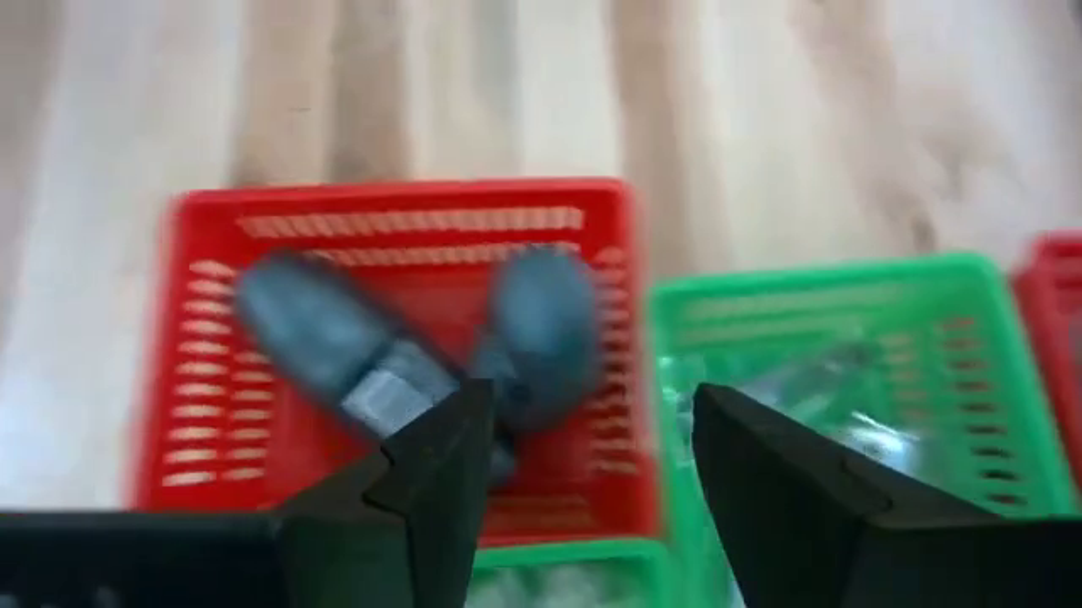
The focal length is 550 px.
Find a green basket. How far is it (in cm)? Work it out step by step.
Position in the image: (636, 559)
Endpoints: (490, 550), (672, 577)
Apparent size = sqrt((672 - 490)^2 + (577 - 550)^2) = 184 px
True size ≈ 5.0 cm
Distance = focal length * true size / apparent size = 550 * 5.0 / 184 = 14.9 cm
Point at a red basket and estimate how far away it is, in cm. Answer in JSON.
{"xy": [242, 445], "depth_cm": 19.6}
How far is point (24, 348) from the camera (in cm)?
22.4
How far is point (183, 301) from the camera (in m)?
0.18
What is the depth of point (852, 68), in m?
0.25
